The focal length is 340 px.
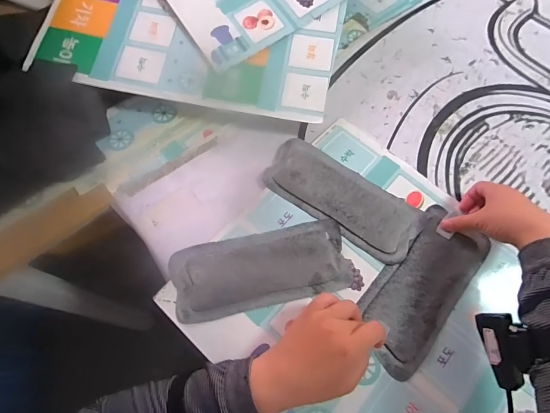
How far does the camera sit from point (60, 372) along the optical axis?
1070mm

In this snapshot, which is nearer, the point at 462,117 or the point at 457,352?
the point at 457,352

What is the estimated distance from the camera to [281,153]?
0.514 meters

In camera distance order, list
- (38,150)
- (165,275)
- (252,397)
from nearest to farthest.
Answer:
(252,397) → (165,275) → (38,150)

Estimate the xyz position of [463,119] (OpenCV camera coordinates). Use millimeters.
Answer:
(316, -146, 571)

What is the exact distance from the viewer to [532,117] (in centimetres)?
57.9

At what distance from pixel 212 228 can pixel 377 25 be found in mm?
503

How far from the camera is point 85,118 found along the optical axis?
51.8cm

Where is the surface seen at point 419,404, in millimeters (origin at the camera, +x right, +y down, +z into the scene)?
(168, 230, 397)

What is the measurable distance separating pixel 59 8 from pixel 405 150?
1.944 ft

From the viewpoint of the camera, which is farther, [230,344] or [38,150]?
[38,150]

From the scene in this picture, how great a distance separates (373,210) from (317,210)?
8.1 centimetres

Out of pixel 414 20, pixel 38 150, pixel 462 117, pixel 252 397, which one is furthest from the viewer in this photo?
pixel 414 20

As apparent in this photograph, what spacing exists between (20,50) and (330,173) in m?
0.503

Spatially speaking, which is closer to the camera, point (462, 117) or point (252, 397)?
point (252, 397)

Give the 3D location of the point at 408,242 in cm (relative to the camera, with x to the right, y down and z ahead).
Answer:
(18.5, 5.0, 47.0)

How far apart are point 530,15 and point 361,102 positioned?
0.439 m

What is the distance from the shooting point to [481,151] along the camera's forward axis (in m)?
0.546

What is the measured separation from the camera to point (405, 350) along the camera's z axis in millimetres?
416

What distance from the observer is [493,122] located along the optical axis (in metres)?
0.570

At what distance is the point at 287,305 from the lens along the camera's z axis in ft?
1.436

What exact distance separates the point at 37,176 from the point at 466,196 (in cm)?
62.9

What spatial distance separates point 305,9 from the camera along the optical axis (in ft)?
1.844
